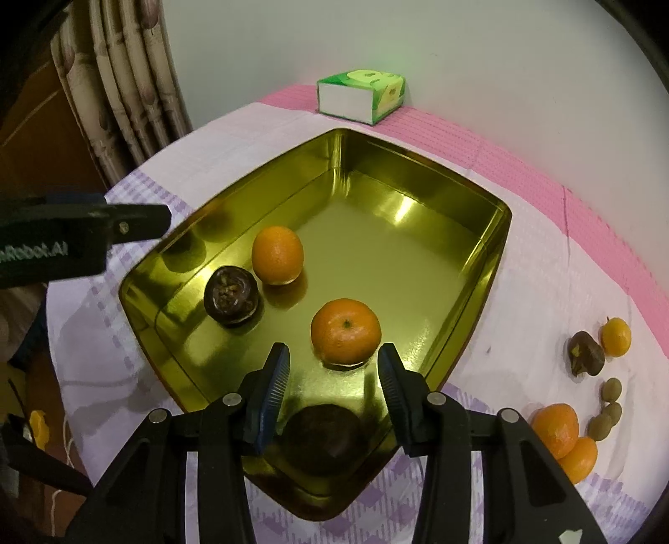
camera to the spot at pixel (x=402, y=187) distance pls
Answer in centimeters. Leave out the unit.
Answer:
22.3
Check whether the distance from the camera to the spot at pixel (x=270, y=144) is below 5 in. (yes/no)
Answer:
no
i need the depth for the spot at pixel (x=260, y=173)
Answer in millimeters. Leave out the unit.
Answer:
177
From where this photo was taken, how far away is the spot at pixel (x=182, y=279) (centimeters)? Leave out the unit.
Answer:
17.1
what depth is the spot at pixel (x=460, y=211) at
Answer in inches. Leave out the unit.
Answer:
7.7
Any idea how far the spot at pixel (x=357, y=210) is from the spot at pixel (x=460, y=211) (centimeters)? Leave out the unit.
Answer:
9.1
